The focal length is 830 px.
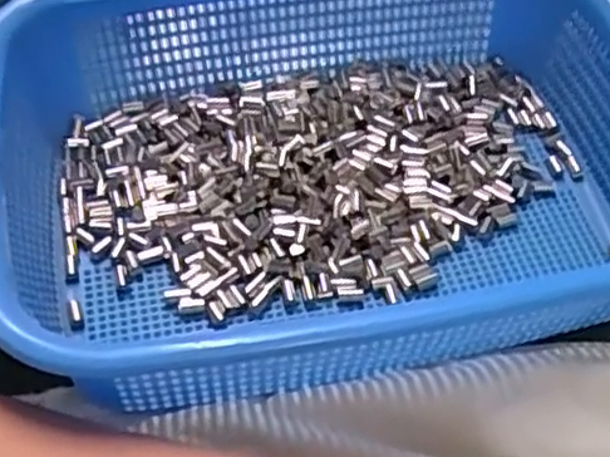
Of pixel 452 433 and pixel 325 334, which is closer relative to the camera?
pixel 325 334

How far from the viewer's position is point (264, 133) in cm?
40.2

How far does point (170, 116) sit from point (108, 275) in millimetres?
91

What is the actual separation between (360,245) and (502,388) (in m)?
0.098

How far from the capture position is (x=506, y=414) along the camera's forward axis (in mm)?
300

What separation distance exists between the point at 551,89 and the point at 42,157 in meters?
0.257

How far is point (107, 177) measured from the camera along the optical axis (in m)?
0.393

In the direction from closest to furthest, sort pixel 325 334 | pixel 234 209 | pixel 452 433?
pixel 325 334 → pixel 452 433 → pixel 234 209

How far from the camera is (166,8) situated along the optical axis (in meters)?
0.392

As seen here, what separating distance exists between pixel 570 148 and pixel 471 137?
0.165 feet

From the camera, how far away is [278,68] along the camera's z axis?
43.4 cm

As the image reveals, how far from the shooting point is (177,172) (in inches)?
15.27

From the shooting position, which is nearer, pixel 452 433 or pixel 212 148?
pixel 452 433

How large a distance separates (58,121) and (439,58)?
19.8 cm

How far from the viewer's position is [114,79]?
0.407 metres

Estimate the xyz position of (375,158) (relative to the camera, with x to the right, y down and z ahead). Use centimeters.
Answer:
(3.4, -3.3, 39.7)

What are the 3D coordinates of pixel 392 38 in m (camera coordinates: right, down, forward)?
(0.045, -0.098, 0.433)

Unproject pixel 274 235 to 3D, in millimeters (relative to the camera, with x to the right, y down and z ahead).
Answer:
(-13, 3, 370)

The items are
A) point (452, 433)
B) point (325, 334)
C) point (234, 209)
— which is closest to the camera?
point (325, 334)

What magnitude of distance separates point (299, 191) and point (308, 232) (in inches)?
0.84

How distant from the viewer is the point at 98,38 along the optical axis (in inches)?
15.42

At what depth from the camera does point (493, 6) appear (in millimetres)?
428
